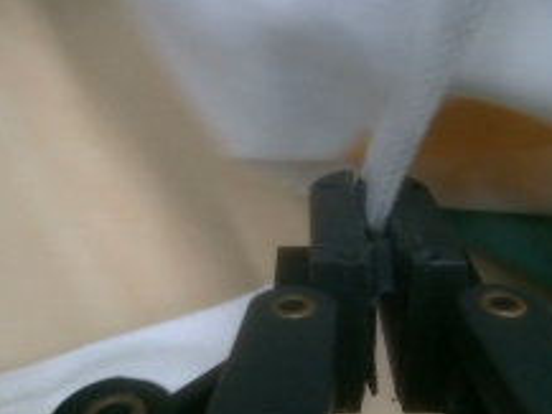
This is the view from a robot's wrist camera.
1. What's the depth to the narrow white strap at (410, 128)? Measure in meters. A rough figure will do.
Approximately 0.09 meters.
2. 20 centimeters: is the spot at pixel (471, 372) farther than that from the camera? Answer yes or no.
no
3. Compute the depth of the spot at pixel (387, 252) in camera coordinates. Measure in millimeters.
About 87 millimeters from the camera.
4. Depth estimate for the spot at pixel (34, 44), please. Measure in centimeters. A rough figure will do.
That's 22 centimeters.
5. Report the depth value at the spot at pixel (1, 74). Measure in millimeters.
The spot at pixel (1, 74) sits about 219 millimeters away.
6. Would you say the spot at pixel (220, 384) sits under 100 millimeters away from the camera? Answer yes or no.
yes
